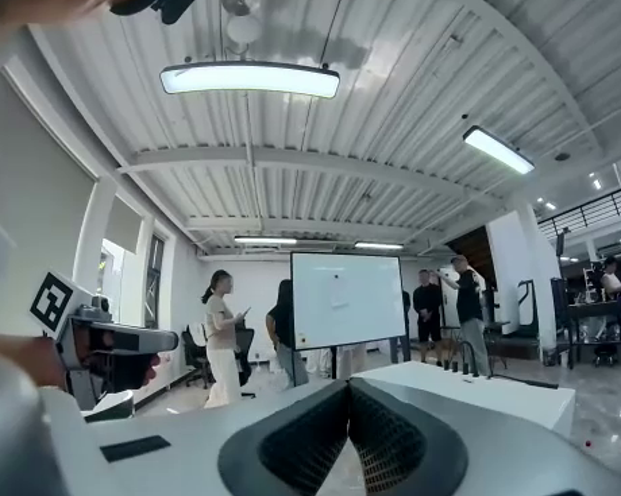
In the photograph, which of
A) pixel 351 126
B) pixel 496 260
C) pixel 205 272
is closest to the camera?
pixel 351 126

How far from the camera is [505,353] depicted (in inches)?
91.97

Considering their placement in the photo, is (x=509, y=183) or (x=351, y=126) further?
(x=509, y=183)

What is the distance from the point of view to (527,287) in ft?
7.801

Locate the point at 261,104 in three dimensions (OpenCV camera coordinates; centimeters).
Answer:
(-48.5, -130.9, 172.1)

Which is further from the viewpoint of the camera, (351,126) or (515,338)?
(515,338)

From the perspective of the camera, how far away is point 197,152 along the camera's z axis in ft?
6.951

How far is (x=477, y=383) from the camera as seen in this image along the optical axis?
35.31 inches

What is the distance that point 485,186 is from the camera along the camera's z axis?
256.3cm

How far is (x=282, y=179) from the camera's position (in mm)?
2819

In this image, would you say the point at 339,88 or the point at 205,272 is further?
the point at 205,272

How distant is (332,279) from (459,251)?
4543 millimetres

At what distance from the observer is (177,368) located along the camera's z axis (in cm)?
301.1

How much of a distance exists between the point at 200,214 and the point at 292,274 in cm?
267.0

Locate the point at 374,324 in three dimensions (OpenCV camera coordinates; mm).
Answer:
(631, 765, 1876)

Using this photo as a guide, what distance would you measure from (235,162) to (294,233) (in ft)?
8.680

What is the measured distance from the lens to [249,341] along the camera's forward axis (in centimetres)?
248.0

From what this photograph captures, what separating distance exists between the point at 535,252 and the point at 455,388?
3.057 m

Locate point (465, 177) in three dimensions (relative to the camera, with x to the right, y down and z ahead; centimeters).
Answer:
(222.4, -113.9, 245.2)

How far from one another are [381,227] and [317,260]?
2716mm

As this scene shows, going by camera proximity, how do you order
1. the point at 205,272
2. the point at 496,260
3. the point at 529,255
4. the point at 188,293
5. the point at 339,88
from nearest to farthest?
the point at 339,88 < the point at 529,255 < the point at 496,260 < the point at 188,293 < the point at 205,272

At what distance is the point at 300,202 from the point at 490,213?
357.2 centimetres

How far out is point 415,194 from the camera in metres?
3.044
